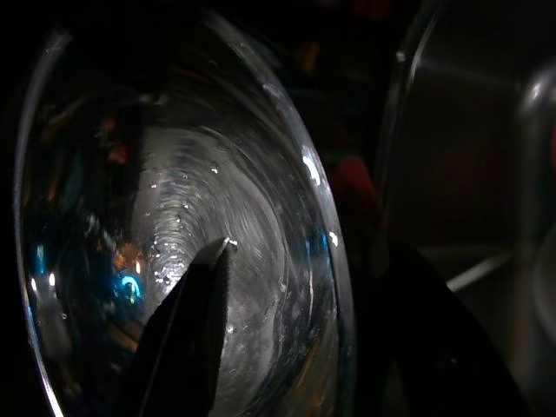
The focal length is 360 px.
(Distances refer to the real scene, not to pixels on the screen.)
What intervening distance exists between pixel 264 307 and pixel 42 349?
4.42 inches

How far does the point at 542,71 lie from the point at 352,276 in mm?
504

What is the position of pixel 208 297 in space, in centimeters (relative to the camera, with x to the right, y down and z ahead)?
(-1.6, 2.1, 8.0)

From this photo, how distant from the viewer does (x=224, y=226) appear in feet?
0.469

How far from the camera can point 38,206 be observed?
0.159 meters

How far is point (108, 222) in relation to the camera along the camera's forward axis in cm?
16.5

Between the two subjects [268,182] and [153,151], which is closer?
[268,182]

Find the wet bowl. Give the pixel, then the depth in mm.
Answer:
(201, 192), 150 mm

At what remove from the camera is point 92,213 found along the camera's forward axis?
0.539 feet

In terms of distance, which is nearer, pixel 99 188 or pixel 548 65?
pixel 99 188

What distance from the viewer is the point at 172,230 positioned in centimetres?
16.1

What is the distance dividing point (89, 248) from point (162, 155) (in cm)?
6.0

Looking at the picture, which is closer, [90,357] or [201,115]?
[201,115]

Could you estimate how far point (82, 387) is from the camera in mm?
158

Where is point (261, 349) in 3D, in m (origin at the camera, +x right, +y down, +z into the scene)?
(-0.006, 0.055, 0.135)

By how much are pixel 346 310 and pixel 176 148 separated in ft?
0.343

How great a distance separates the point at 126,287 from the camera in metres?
0.161

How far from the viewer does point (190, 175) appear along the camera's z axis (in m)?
0.150
